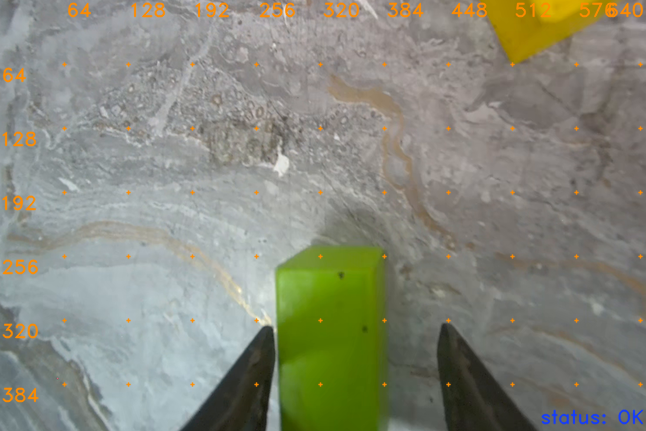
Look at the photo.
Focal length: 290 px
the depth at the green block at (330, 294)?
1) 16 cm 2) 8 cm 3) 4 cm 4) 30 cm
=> 2
